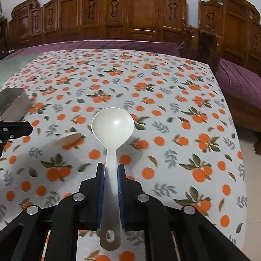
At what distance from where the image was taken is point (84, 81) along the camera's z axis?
1.372 feet

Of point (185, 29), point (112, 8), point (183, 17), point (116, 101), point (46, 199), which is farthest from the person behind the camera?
point (112, 8)

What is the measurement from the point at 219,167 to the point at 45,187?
1.038ft

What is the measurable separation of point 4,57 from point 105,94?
5.775 feet

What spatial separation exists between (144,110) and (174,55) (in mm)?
758

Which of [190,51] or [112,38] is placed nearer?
[190,51]

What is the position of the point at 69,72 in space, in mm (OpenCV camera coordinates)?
(-209, -208, 467)

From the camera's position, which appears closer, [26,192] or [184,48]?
[26,192]

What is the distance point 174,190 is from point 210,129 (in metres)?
0.171

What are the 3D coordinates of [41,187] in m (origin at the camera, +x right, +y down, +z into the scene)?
(-0.146, 0.097, 0.206)

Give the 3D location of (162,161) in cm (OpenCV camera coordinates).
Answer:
(5.7, 5.3, 25.2)

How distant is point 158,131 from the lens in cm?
29.7

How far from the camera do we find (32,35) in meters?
1.202

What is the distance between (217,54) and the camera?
1.844 feet

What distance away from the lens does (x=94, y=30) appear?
1.102 m

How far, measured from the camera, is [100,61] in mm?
519

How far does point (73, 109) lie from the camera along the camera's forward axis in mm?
334

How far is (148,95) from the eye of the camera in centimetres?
37.3

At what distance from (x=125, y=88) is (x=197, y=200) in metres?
0.320

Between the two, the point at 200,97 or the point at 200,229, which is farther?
the point at 200,97

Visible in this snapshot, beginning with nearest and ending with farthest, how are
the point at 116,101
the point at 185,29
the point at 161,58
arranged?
the point at 116,101
the point at 161,58
the point at 185,29

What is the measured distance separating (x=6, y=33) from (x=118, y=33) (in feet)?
5.353

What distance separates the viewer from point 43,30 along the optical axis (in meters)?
1.156
